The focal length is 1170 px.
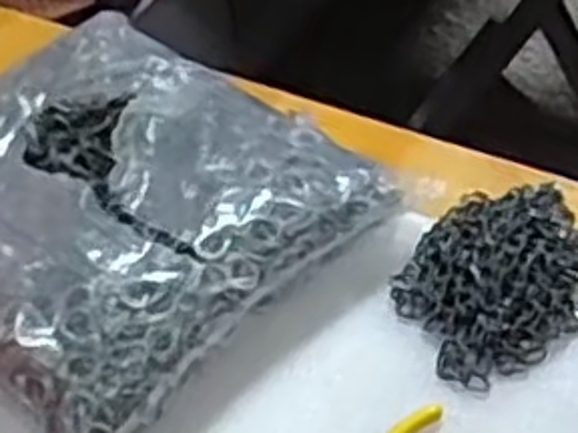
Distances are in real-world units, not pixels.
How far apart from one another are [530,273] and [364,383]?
0.100 meters

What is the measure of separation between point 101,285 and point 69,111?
0.544ft

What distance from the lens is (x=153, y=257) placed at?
0.549 m

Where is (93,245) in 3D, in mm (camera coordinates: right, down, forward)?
(-91, 14, 558)

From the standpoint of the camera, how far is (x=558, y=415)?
534 millimetres

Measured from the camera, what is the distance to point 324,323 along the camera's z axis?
0.583 m

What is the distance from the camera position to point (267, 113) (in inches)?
25.40

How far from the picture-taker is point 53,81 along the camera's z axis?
69.2 cm

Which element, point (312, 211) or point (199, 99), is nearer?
point (312, 211)

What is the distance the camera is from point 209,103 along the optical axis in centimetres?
64.7

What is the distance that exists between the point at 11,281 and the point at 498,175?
0.933 ft

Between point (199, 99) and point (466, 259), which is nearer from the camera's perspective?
point (466, 259)

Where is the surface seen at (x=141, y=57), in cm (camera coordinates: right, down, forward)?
(-8.4, -9.2, 69.4)

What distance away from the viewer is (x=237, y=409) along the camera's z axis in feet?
1.805

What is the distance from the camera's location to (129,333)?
0.528 metres

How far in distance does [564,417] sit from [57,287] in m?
0.243

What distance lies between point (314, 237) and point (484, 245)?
3.33 inches

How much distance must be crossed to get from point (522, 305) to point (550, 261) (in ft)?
0.105

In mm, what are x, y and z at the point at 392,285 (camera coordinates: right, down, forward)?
(53, 35, 589)

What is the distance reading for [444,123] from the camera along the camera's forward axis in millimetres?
1322
